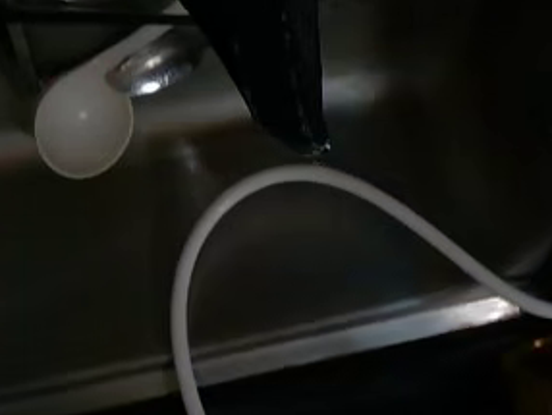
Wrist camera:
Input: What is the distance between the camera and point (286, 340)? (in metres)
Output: 0.522 metres
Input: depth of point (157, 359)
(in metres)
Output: 0.519 metres
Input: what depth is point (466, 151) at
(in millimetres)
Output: 518 millimetres
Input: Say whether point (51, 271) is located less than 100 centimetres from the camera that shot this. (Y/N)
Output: Y
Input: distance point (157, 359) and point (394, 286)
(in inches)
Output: 6.7 inches
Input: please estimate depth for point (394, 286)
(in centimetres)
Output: 52.7 centimetres
